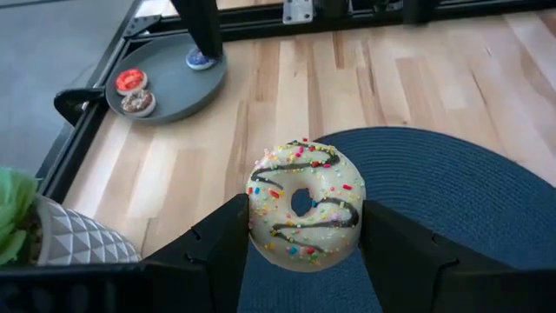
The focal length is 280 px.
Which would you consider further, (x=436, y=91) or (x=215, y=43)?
(x=436, y=91)

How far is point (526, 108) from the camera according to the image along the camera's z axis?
34.0 cm

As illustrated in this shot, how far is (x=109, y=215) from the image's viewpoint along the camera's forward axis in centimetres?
33.9

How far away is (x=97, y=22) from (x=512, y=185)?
300.7 cm

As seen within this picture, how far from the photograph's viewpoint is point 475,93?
36.2 centimetres

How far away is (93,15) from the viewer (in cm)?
245.1

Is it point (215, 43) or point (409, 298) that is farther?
point (215, 43)

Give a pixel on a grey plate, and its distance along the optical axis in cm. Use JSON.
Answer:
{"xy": [178, 83], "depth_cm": 44.6}

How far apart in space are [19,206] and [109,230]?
3.57 inches

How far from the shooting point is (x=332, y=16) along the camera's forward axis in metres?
0.46

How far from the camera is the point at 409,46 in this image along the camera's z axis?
42.6cm

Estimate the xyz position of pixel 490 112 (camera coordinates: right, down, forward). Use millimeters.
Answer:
(259, -58, 343)

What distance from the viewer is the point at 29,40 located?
2347mm

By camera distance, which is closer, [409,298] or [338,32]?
[409,298]

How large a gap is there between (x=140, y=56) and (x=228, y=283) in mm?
514

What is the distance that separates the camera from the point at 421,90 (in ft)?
1.24

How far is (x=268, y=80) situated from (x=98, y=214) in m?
0.29

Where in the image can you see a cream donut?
[303, 204]

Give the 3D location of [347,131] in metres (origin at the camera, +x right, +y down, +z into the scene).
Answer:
(0.085, -0.035, 0.352)
